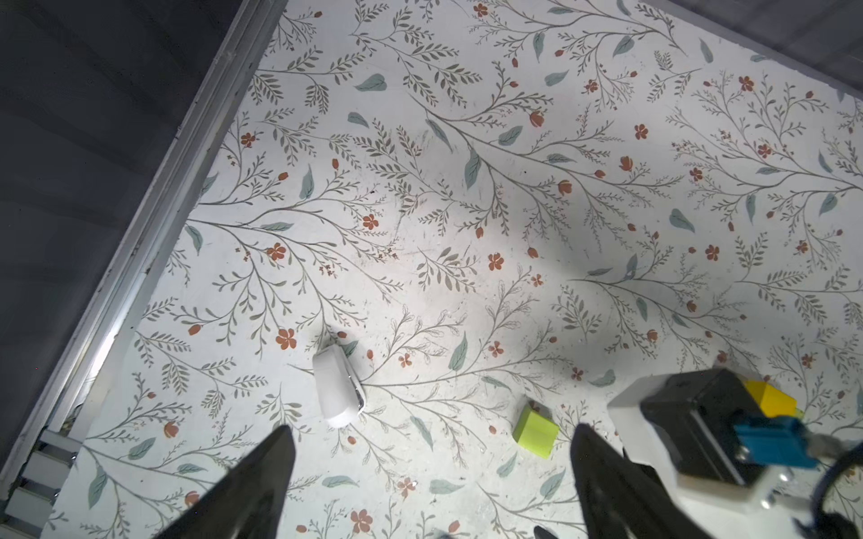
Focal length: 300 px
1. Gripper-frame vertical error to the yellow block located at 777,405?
12.9cm down.
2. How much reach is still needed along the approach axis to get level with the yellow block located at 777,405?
~12.1cm.
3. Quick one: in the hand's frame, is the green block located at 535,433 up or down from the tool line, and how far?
15.7cm down.
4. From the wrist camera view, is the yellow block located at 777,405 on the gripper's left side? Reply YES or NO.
NO.
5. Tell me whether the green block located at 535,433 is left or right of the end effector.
Right.
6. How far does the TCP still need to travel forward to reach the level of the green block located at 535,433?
~12.0cm.
